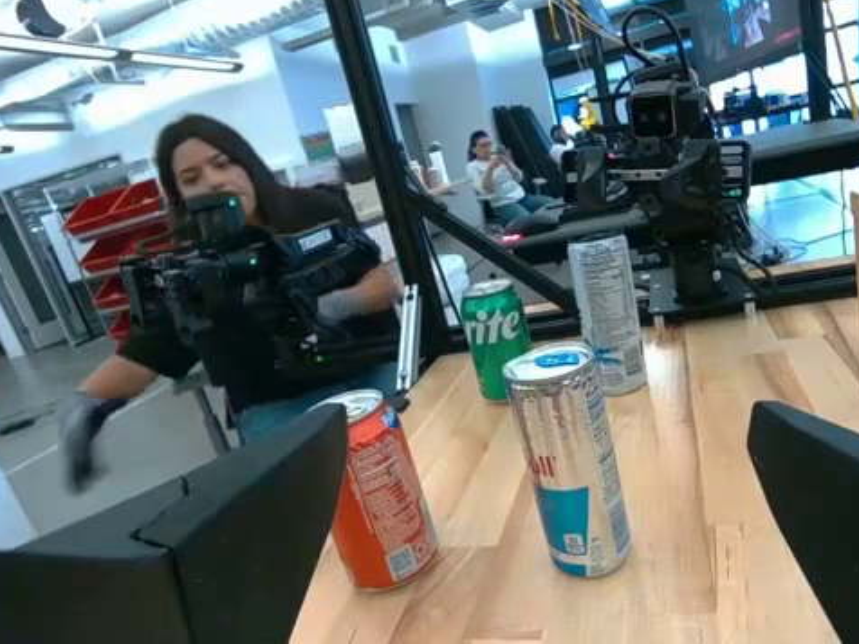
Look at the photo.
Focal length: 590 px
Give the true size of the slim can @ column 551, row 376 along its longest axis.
5.5 inches.

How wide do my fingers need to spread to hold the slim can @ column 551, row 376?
2.0 inches.

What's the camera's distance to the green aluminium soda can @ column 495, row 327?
23.4 inches.

